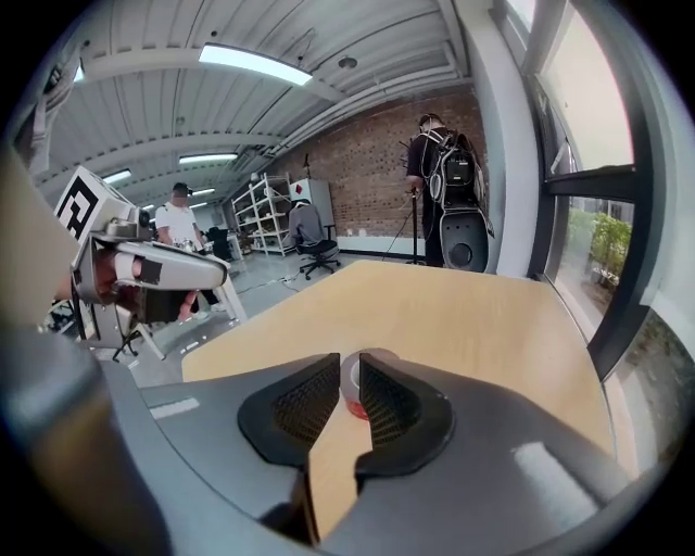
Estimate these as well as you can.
Q1. Which of the point at 256,151 or the point at 348,159 is the shorter distance from the camera?
A1. the point at 348,159

Q2. Which of the point at 266,232 or the point at 348,178 is the shorter distance from the camera?
A2. the point at 348,178

Q3. Which of the point at 416,302 or the point at 345,226 is the shorter distance from the camera?
A3. the point at 416,302

Q4. How far into the scene is the point at 431,209, counting from the camera?
A4. 0.99 m

Q5. How far apart are the point at 345,226 and the point at 256,151 in real space, point to point?
A5. 3.10 m

